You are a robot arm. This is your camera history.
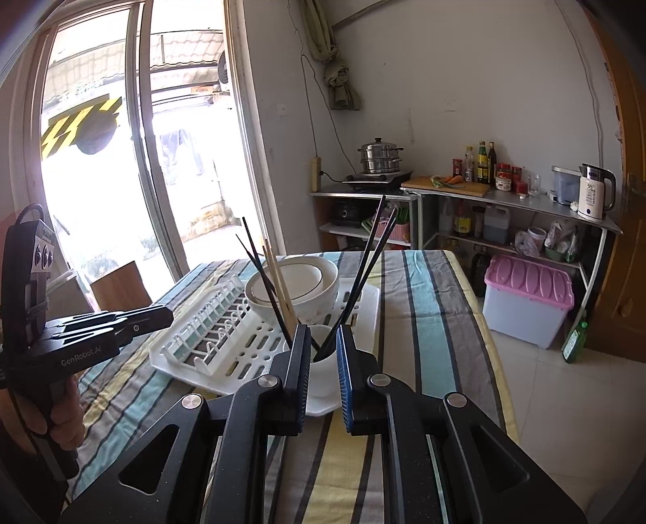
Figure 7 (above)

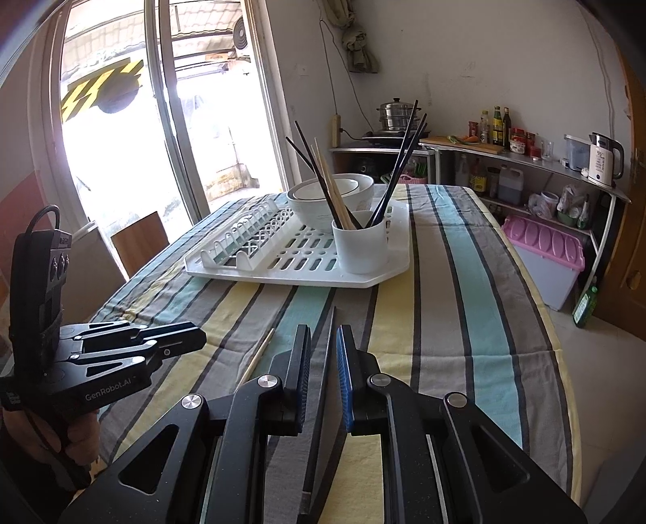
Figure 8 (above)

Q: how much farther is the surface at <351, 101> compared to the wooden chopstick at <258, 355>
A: 127 centimeters
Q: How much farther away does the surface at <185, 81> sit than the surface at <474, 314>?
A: 177 centimeters
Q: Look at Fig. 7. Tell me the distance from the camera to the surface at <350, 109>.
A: 156 centimeters
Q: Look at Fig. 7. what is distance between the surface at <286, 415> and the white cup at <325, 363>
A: 19 centimeters
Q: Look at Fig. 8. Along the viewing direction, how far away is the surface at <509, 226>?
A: 107 centimeters
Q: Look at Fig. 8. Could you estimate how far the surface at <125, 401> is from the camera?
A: 20 centimeters
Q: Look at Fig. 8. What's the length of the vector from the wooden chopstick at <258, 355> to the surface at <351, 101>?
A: 185 centimeters
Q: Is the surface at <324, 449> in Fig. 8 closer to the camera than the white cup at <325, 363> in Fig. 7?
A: Yes
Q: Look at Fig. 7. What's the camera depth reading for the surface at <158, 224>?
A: 110 centimeters
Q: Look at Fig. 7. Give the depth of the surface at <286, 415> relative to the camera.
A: 7 centimeters
